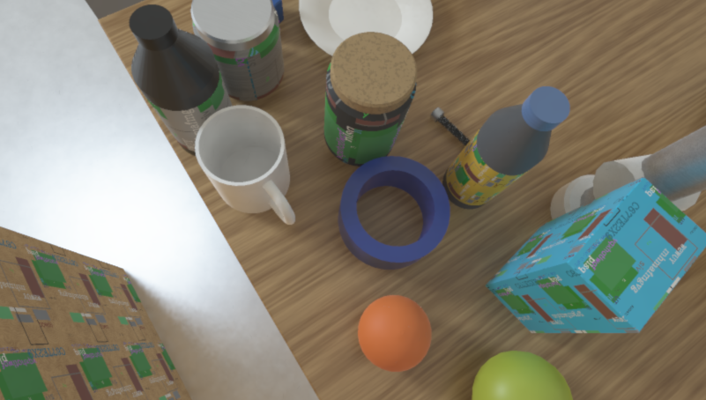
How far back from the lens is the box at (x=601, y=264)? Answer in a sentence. The estimated depth of the box at (x=601, y=264) from the camera is 303 millimeters.
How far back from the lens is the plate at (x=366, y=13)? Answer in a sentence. The estimated depth of the plate at (x=366, y=13) from the camera is 531 millimeters.
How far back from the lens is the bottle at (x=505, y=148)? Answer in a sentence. The estimated depth of the bottle at (x=505, y=148) from the camera is 345 millimeters.
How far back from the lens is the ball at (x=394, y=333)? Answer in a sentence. The estimated depth of the ball at (x=394, y=333) from the camera is 363 millimeters.
